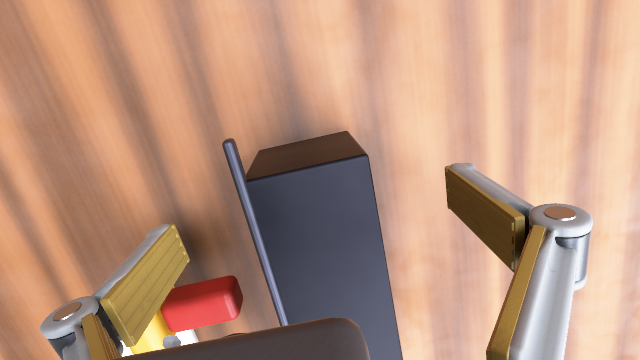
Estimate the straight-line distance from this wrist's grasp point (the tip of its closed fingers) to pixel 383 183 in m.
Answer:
0.07

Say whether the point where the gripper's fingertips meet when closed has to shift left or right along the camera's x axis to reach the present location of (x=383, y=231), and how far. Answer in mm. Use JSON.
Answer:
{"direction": "right", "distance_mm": 50}

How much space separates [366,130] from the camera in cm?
20.6

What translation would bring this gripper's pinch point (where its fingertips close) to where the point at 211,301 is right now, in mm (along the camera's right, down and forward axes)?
(-59, 53, 14)

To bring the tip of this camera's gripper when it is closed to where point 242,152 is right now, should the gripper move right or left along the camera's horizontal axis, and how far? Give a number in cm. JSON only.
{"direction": "left", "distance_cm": 4.6}

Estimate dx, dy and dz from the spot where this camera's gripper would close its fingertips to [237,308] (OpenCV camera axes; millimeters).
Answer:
(-45, 59, 21)

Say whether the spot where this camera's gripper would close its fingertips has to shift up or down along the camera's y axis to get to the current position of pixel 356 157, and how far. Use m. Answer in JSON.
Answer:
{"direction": "up", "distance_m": 0.029}

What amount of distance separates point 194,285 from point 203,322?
23 mm

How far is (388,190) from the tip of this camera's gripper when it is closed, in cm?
7.2

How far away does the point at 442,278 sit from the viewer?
0.807 feet

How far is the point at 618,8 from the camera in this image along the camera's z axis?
0.19m

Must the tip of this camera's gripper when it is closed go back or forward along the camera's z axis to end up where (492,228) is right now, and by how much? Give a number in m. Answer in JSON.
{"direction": "back", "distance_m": 0.045}

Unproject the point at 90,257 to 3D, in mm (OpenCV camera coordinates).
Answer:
(-160, 54, 222)

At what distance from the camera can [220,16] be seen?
0.590ft

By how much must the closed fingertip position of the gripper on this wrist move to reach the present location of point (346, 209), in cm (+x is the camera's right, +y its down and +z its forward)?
(1.7, -0.4, -2.0)

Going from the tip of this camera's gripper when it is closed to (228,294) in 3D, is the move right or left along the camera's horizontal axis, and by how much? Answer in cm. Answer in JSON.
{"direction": "left", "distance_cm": 4.9}

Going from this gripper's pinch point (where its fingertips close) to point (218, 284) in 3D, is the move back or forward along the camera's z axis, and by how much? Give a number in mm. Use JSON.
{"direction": "forward", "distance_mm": 23}

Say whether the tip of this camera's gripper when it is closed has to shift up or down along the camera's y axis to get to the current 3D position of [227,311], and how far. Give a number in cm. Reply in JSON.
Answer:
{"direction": "down", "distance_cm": 5.9}

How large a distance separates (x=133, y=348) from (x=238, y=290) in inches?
2.54

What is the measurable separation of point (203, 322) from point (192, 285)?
0.078 feet
